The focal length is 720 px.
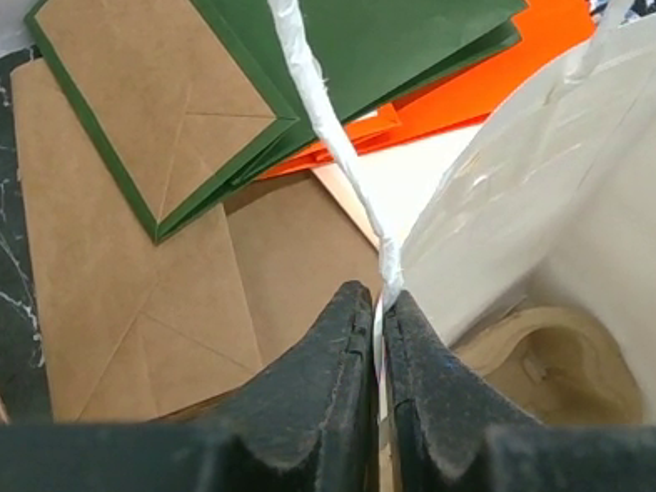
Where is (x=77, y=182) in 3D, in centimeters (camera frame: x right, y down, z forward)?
(-14.8, -3.8, 44.2)

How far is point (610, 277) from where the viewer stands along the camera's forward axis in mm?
283

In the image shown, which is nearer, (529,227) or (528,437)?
(528,437)

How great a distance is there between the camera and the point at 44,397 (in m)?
0.416

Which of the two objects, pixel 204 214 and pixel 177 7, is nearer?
pixel 204 214

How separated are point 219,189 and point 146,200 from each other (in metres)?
0.042

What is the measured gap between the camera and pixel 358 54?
1.417 ft

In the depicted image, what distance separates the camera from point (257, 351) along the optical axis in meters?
0.372

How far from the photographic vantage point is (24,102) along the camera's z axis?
0.475 m

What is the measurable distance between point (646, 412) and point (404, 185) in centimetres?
18.8

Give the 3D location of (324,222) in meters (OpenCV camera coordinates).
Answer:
(-0.001, -0.014, 0.430)

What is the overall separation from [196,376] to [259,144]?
0.414 ft

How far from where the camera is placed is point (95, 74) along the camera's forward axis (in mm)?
456

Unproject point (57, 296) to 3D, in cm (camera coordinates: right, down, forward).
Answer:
(-15.1, 2.8, 41.9)

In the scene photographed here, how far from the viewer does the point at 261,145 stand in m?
0.394

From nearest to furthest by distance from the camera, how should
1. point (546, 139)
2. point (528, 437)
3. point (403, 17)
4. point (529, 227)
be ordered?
point (528, 437)
point (546, 139)
point (529, 227)
point (403, 17)

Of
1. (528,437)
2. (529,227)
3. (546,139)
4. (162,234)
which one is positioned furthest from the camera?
(162,234)

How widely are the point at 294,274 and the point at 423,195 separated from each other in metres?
0.089

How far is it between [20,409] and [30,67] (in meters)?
0.220

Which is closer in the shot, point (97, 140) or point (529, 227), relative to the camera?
point (529, 227)

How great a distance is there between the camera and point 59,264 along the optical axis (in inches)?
16.76

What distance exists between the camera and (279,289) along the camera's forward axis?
41.5cm

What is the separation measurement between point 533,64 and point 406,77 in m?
0.093
